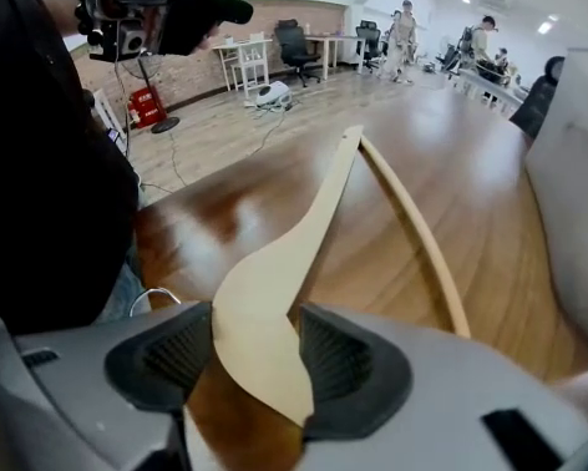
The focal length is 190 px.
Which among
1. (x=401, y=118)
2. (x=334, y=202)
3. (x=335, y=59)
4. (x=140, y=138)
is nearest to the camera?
(x=334, y=202)

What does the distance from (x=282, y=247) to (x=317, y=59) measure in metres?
3.377

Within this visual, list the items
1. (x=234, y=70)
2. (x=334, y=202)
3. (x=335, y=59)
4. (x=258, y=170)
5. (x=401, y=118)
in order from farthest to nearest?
(x=335, y=59), (x=234, y=70), (x=401, y=118), (x=258, y=170), (x=334, y=202)

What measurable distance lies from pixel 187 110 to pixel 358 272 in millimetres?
3077

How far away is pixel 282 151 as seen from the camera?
0.685 ft

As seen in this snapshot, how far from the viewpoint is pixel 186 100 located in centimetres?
211.4

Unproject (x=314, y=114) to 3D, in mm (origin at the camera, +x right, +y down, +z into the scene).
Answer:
(281, -1354, 1880)

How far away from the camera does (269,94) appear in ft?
6.100

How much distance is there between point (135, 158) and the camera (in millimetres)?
1447

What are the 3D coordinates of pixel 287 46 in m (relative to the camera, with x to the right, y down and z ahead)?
(0.048, -2.925, 2.104)

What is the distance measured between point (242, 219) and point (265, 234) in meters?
0.026

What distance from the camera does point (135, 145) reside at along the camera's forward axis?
63.00 inches

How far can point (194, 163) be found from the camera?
54.30 inches

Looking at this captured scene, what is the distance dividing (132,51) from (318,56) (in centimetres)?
327.3

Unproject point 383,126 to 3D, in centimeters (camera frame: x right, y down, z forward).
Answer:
(14.3, -15.9, 25.3)

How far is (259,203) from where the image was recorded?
0.536 feet

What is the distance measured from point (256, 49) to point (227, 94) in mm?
829

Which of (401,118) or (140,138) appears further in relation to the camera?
(140,138)

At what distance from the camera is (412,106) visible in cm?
31.8

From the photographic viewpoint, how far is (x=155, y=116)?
1834mm

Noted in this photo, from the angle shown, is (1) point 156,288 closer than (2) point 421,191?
Yes

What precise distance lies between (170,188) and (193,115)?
149.0 cm

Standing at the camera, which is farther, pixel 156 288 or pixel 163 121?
pixel 163 121
